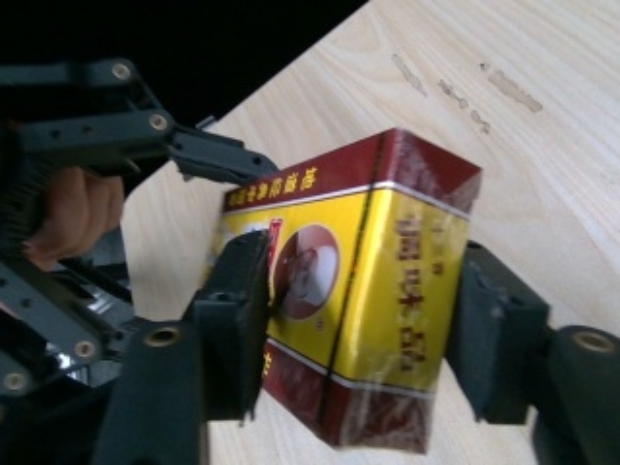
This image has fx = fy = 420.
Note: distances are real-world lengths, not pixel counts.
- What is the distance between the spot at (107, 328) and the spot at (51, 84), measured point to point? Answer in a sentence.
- The distance from the spot at (107, 328) to the spot at (51, 84) is 9cm.
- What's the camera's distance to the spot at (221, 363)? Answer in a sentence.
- The picture puts the spot at (221, 363) at a depth of 7cm.
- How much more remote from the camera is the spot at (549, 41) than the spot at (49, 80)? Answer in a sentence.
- Along the viewing axis, the spot at (549, 41) lies beyond the spot at (49, 80) by 9cm.
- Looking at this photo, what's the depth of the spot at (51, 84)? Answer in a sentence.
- Measured from the camera, the spot at (51, 84) is 14cm away.
